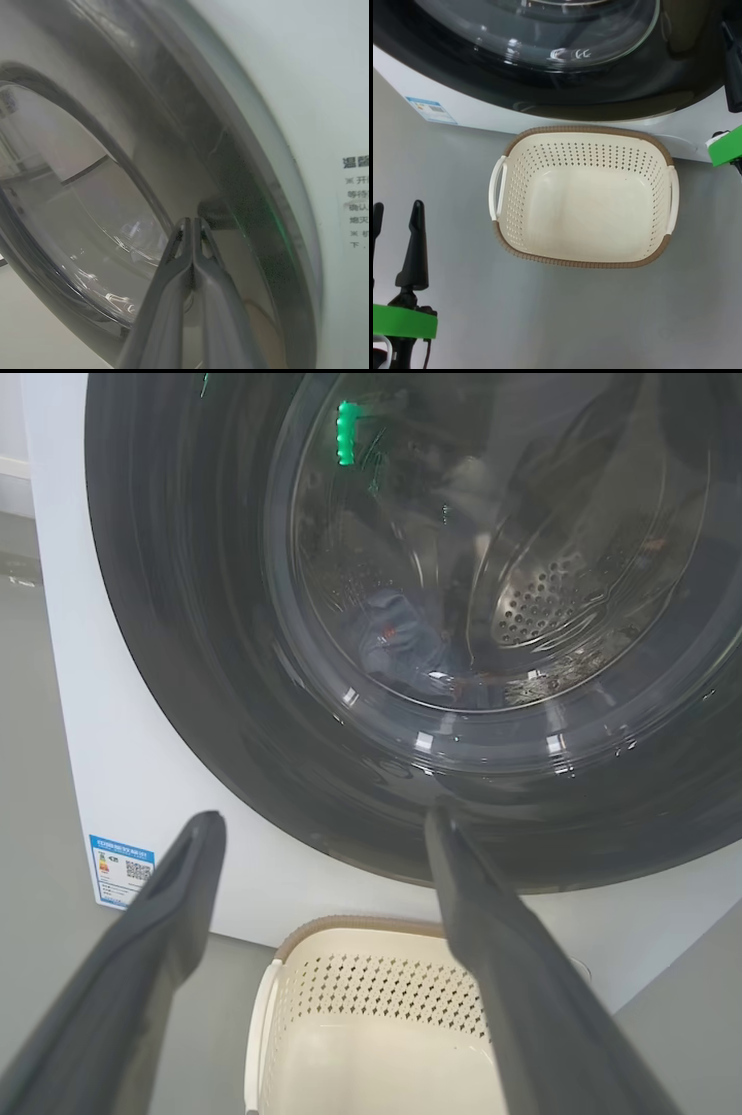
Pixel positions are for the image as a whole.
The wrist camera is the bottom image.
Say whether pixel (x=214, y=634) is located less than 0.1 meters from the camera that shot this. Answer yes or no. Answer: no
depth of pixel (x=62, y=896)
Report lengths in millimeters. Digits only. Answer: 526
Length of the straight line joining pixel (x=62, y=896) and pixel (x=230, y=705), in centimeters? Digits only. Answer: 37.7
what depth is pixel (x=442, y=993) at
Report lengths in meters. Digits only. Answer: 0.497
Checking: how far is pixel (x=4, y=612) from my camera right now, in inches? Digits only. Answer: 35.6
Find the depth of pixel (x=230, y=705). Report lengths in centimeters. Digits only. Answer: 31.3
